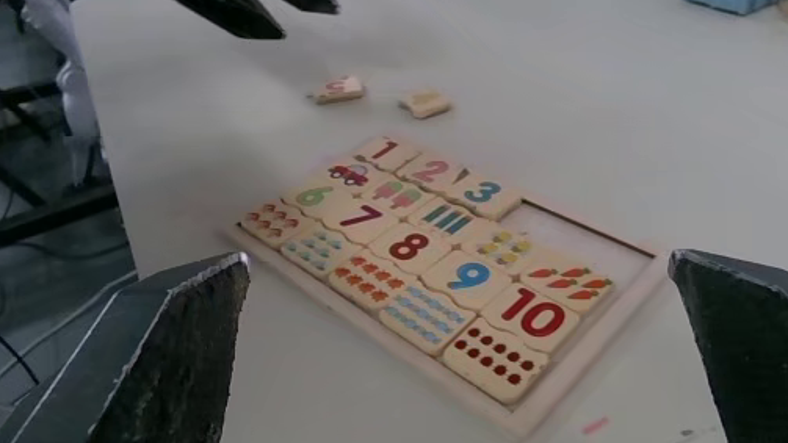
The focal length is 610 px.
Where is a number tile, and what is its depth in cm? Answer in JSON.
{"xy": [520, 310], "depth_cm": 26.2}
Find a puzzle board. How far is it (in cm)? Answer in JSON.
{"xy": [489, 290], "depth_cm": 27.4}
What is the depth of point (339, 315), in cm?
27.5
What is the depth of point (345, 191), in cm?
34.8
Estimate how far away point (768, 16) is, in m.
0.490
